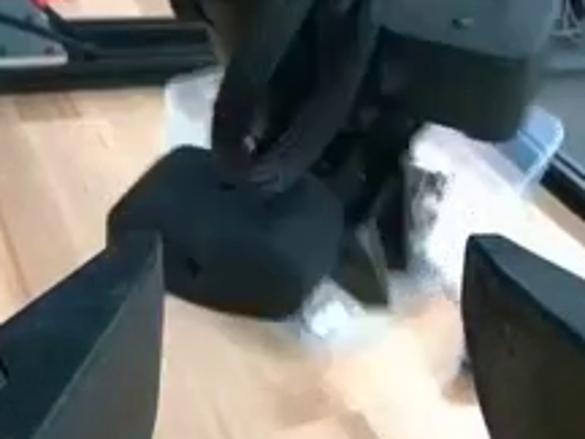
Estimate the distance between the camera and pixel [529, 345]. Answer in a sentence.
Answer:
Relative to the camera, pixel [529, 345] sits at a depth of 9.1 centimetres.
Estimate the distance between the camera and pixel [33, 253]. Answer in a sentence.
Answer:
Relative to the camera, pixel [33, 253] sits at a depth of 43.9 centimetres.
Estimate the distance between the camera and pixel [358, 120]. Answer in a sentence.
Answer:
Relative to the camera, pixel [358, 120] sits at a depth of 28.4 centimetres.
